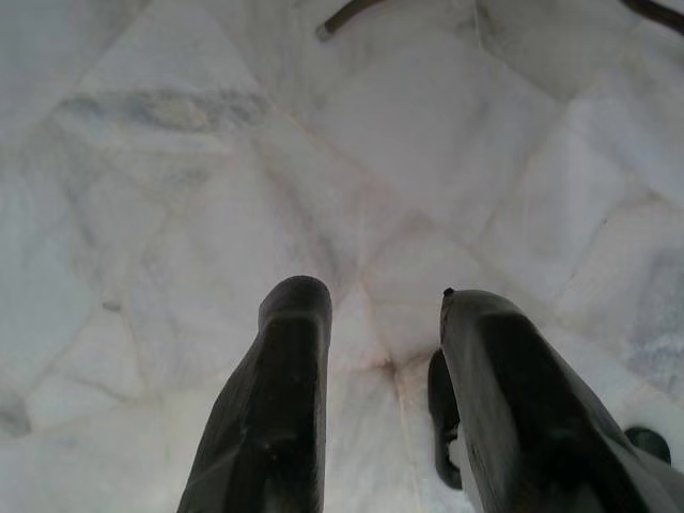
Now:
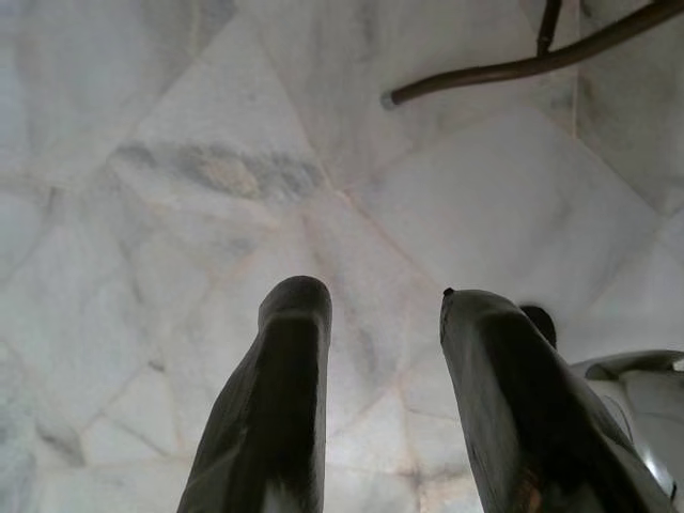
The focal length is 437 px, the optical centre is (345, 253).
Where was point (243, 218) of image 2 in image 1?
[195, 149]
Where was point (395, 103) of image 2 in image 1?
[329, 32]
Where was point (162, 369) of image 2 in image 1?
[119, 308]
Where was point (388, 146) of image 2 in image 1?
[326, 72]
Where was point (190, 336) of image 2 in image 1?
[148, 269]
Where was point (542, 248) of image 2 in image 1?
[470, 141]
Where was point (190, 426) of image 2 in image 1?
[153, 362]
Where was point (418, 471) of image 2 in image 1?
[391, 361]
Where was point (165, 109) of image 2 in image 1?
[109, 64]
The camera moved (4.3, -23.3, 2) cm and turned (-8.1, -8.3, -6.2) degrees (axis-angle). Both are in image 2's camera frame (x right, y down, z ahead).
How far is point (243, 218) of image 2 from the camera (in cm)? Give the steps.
In image 1: (195, 149)
Lens distortion: small
Corrected for the turn = (195, 149) rotated by (8.1, 8.3, 6.2) degrees = (273, 74)
Shift in y = 74 - 218 = -144 px
Pixels from centre = 74 - 253 = -179 px
Depth = (focal length · move down - pixels from centre · move ahead) / shift = (437 · (-23.3) - (-179) · 2) / (-144) = (-10182.1 - (-358)) / (-144) = -9824.1 / (-144) = 68.2 cm
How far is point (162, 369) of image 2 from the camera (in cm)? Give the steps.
In image 1: (119, 308)
Lens distortion: small
Corrected for the turn = (119, 308) rotated by (8.1, 8.3, 6.2) degrees = (194, 225)
Shift in y = 225 - 369 = -144 px
Pixels from centre = 225 - 253 = -28 px
Depth = (focal length · move down - pixels from centre · move ahead) / shift = (437 · (-23.3) - (-28) · 2) / (-144) = (-10182.1 - (-56)) / (-144) = -10126.1 / (-144) = 70.3 cm
